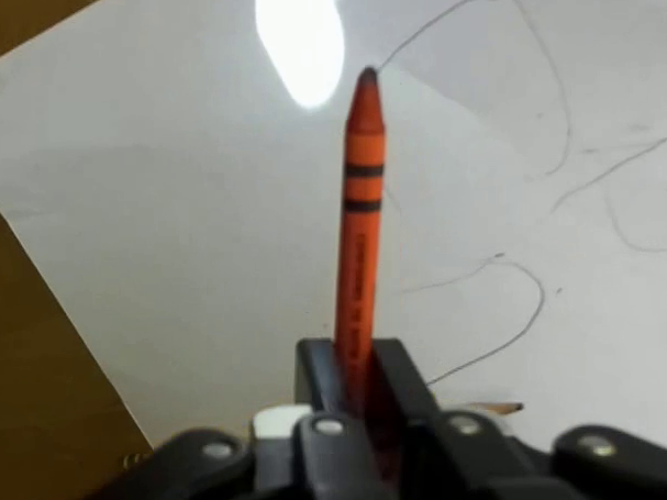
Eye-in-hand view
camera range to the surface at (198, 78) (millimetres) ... 241
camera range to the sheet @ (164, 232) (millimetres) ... 272
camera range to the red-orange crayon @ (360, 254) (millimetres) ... 154
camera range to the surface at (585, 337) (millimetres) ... 247
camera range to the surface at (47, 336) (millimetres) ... 318
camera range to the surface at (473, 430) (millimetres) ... 130
